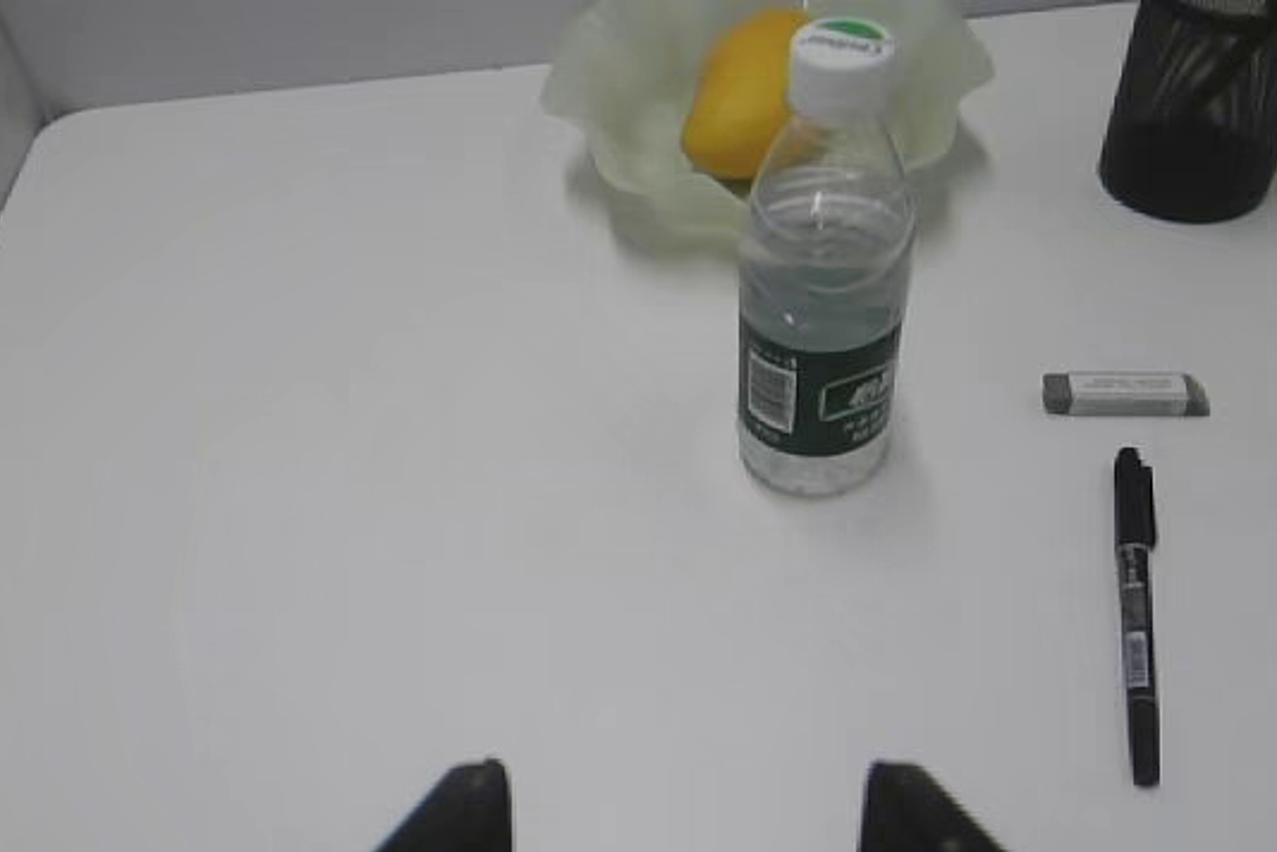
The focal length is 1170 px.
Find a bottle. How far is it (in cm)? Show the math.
Pixel: (833, 214)
Endpoints: (743, 248), (907, 265)
Apparent size = sqrt((907 - 743)^2 + (265 - 248)^2) = 165 px
Real size ≈ 5.3 cm
Depth = focal length * real size / apparent size = 1170 * 5.3 / 165 = 37.6 cm
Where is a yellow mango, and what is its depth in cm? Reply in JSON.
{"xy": [737, 113], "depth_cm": 54.9}
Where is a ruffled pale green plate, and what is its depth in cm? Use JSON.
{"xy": [632, 58], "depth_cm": 61.1}
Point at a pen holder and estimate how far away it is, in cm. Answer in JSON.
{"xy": [1216, 70], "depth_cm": 49.4}
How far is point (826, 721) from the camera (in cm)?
39.0
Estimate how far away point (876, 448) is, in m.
0.446
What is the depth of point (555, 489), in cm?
46.4
